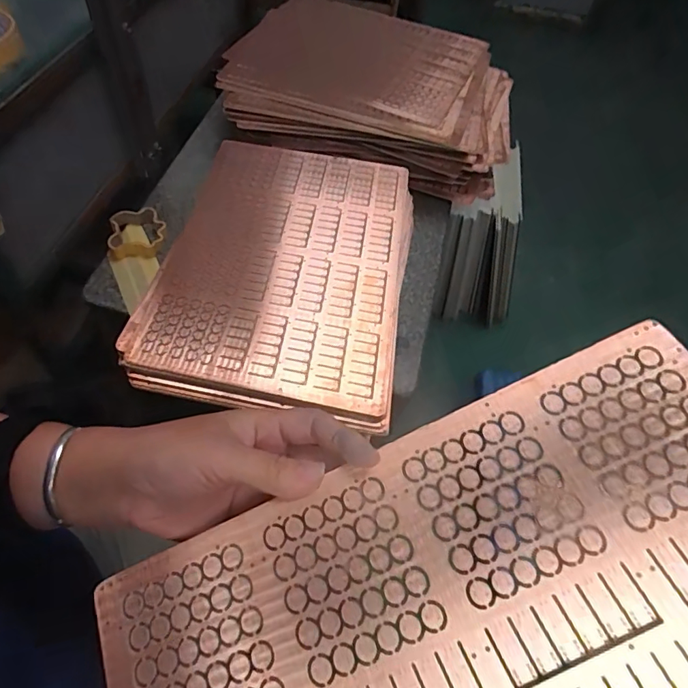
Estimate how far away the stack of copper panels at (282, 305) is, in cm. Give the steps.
Edges: (116, 342), (393, 393)
Actual size: about 31.1 cm
Apparent size = sqrt((393 - 116)^2 + (393 - 342)^2) = 282 px
Focal length: about 480 px
Distance from the camera = focal length * actual size / apparent size = 480 * 31.1 / 282 = 52.9 cm
